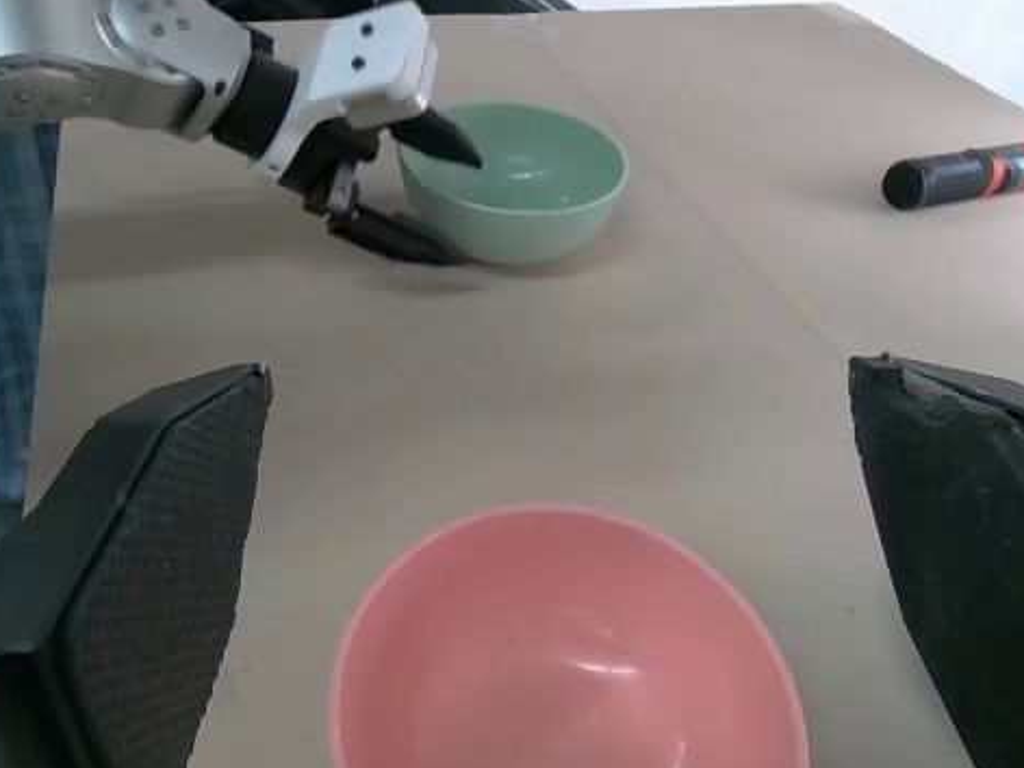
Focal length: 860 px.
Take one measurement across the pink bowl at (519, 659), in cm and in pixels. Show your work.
Real size ≈ 12.9 cm
Opposite edges: (337, 659), (782, 659)
Apparent size = 782 - 337 = 445 px
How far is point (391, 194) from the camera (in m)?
0.504
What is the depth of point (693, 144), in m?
0.599
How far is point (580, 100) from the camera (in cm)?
63.2
